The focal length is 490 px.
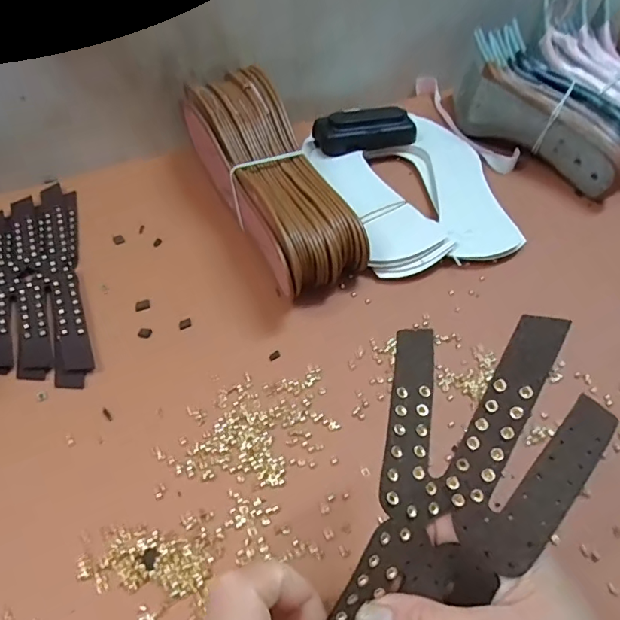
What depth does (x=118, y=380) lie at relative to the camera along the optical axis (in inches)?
13.77

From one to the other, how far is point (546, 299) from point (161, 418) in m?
0.322

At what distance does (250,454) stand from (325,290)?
0.155 m

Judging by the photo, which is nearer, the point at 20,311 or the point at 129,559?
the point at 129,559

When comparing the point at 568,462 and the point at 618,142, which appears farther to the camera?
the point at 618,142

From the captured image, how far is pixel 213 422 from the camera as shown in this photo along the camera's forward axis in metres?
0.334

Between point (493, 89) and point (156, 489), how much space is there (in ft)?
1.624

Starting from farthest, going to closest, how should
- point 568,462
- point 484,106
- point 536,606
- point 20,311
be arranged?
point 484,106 → point 20,311 → point 568,462 → point 536,606

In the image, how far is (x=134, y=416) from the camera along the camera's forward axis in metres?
0.333

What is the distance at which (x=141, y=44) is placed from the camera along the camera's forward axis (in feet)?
1.522

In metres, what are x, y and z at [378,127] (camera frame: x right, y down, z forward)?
(0.072, -0.192, 0.519)

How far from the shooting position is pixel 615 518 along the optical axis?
0.994ft

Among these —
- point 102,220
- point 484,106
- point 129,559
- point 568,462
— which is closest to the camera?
point 568,462

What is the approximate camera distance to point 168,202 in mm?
477

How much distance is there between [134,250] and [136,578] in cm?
26.6

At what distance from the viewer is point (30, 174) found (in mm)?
476

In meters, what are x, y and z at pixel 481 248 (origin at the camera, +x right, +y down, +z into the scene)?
(0.154, -0.055, 0.441)

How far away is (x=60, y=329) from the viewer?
14.40 inches

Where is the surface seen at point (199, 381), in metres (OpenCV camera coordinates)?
(-0.080, 0.052, 0.354)

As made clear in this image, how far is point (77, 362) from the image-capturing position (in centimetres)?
35.0

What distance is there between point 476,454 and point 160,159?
45.2 centimetres

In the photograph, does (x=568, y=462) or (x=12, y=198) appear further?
(x=12, y=198)

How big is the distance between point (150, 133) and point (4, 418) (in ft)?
1.055
